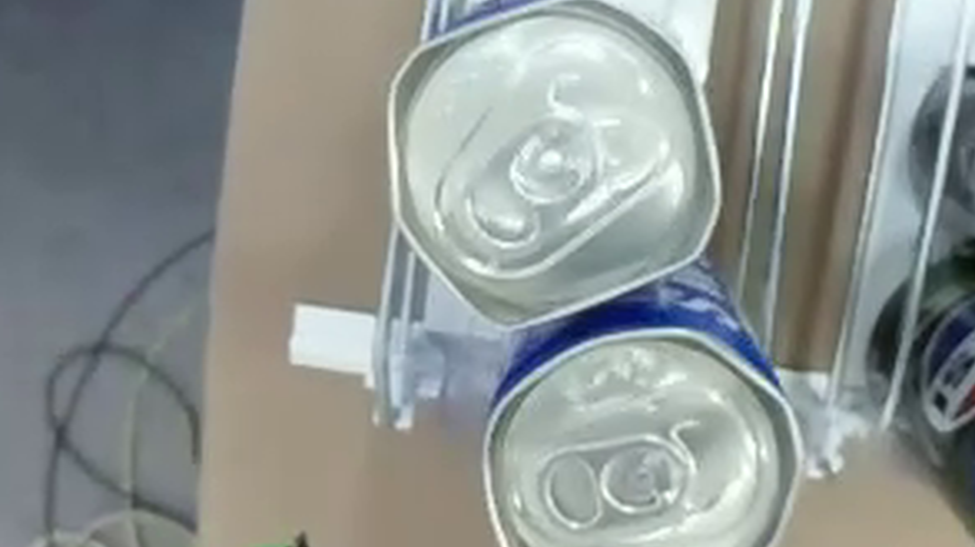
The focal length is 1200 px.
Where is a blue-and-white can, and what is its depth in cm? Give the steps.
Location: (641, 445)
Edge pixels: (493, 517), (786, 402)
Span in pixels = √((786 − 493)² + (517 − 402)²) = 315 px
Actual span ≈ 5.0 cm
Depth = focal length × actual span / span in pixels = 1200 × 5.0 / 315 = 19.0 cm
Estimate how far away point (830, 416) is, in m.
0.328
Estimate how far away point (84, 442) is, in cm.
128.6
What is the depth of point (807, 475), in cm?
33.9
